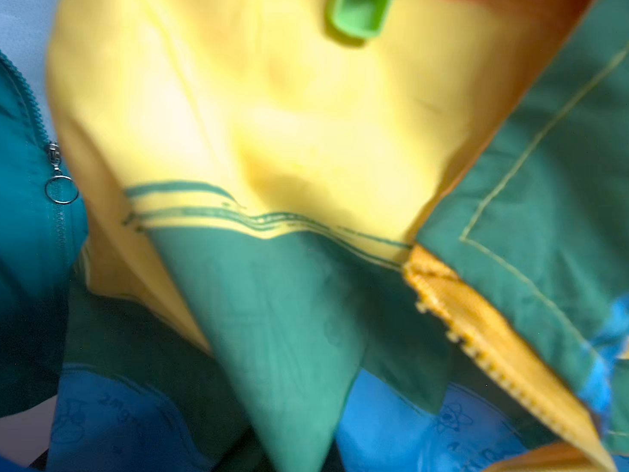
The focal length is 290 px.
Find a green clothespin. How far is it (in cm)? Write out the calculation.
Location: (360, 3)
Opposite edges: (328, 12), (387, 12)
Apparent size = 387 - 328 = 59 px
Real size ≈ 1.1 cm
Distance = focal length · real size / apparent size = 290 · 1.1 / 59 = 5.4 cm
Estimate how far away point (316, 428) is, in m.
0.07
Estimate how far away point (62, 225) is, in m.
0.21
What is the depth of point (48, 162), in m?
0.20
